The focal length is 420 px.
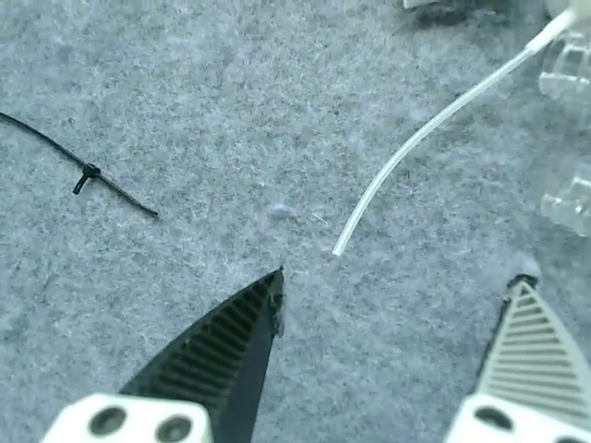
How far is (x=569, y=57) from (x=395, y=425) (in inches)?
5.31

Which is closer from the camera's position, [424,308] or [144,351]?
[424,308]

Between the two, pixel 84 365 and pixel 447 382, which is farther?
pixel 84 365

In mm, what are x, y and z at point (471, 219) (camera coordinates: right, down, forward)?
(61, -1, 143)

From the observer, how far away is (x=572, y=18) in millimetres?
124

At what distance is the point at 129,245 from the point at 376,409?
0.11 meters

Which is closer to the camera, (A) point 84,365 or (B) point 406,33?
(B) point 406,33

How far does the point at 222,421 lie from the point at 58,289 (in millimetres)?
129

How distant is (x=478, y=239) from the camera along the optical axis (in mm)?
143

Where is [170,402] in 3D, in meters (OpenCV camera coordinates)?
(-0.023, 0.034, 0.078)

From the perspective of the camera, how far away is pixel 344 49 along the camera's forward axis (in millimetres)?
151

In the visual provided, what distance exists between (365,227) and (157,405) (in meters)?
0.10

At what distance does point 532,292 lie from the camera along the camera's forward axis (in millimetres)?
112

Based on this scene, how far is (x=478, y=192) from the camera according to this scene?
0.468ft

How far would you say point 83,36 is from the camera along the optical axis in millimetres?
173

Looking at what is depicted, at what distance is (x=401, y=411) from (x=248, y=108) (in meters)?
0.12

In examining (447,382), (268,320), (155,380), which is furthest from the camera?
(447,382)

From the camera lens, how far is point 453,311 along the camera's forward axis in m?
0.14

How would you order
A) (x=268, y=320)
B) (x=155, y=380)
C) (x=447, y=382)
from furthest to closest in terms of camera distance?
(x=447, y=382)
(x=268, y=320)
(x=155, y=380)

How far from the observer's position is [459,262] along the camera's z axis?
144mm

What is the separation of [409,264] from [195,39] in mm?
118

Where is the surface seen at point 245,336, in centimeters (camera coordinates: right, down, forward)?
(-1.3, 2.9, 10.5)

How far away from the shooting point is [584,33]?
126 mm
